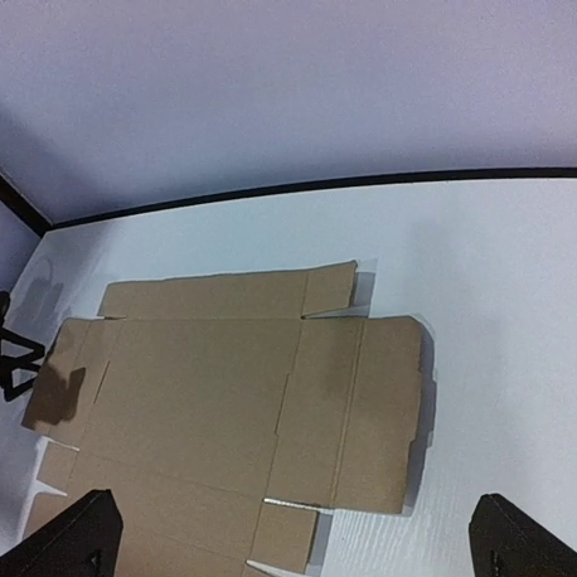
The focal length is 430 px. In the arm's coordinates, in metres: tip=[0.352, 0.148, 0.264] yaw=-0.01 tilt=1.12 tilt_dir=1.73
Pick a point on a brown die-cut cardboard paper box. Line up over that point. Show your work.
Brown die-cut cardboard paper box: at (202, 402)
Spot straight below the gripper: (409, 558)
Offset right in the image ≈ -0.192 m
Offset up in the image ≈ 0.162 m
Image right, in the arm's axes = (cos(yaw), sin(yaw)) = (cos(-0.01), sin(-0.01)) = (1.000, -0.010)
Image up, in the arm's axes = (-sin(yaw), cos(yaw)) = (0.010, 1.000)
Move = offset right · image right + offset up · image up = -0.192 · (1.000, -0.010) + 0.162 · (0.010, 1.000) = (-0.190, 0.164) m
New position = tip + move = (0.352, 0.148) + (-0.190, 0.164) = (0.162, 0.312) m
Distance to move = √((-0.190)² + 0.164²) = 0.251 m
Already lined up (within 0.02 m)? 0.251 ≥ 0.02, so no
